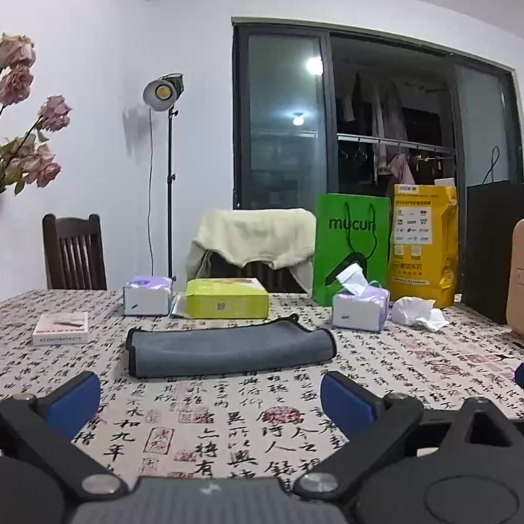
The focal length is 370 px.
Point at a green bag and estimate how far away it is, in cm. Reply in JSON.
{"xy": [351, 248], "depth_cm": 84.2}
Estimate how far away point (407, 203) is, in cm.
81.6
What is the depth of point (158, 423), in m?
0.355
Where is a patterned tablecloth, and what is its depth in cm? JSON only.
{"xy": [214, 429], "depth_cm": 34.5}
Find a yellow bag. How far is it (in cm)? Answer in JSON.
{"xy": [423, 245], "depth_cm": 80.8}
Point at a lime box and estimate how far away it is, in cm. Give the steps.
Location: (228, 297)
Endpoints: (184, 298), (269, 298)
Size in the image = 269 - 184 = 85 px
Real size: about 17.1 cm
Distance = focal length * real size / size in the image = 370 * 17.1 / 85 = 74.4 cm
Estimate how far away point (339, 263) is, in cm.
85.8
